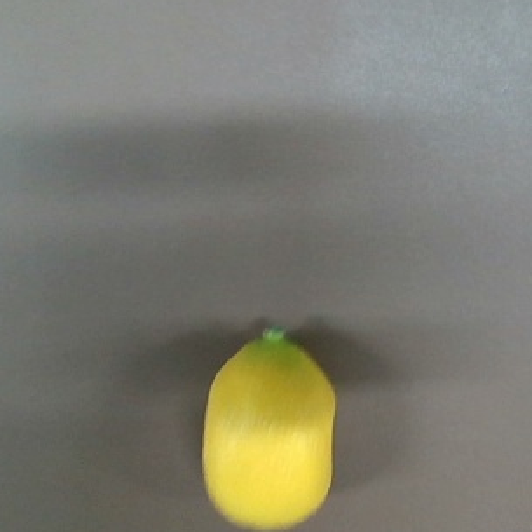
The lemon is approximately 0.054 m in width.
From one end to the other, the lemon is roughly 0.090 m.
